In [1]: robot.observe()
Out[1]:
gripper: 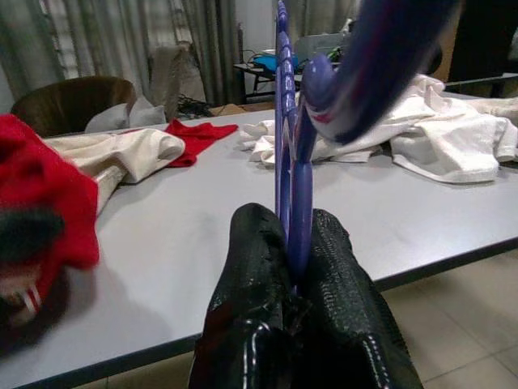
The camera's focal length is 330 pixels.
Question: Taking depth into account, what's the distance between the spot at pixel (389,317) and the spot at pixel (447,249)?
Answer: About 28.9 cm

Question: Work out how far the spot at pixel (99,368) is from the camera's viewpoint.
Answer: About 21.5 cm

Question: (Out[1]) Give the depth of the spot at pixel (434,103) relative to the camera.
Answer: About 55.0 cm

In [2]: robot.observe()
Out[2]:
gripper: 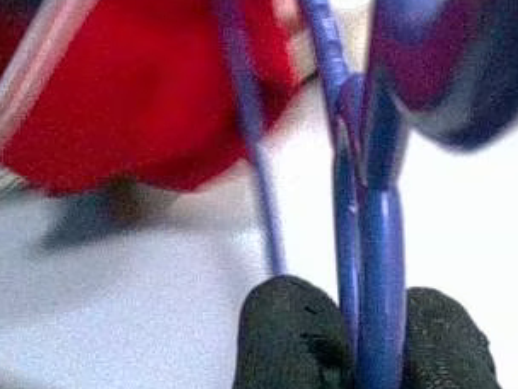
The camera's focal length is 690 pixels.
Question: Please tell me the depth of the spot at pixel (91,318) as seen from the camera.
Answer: About 26.0 cm

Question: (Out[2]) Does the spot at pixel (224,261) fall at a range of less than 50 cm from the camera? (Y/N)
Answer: Y

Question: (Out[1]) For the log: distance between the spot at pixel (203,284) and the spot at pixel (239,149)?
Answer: About 35.8 cm

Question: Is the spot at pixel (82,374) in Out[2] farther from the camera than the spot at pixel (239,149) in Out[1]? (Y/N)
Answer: N

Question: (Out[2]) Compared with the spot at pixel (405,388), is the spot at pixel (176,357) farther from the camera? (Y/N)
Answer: Y

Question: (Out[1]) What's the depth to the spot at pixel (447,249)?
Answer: About 30.3 cm

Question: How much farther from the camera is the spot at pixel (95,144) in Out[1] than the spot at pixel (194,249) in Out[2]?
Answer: 19.0 cm

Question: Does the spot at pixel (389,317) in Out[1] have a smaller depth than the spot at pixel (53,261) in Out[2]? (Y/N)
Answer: Y

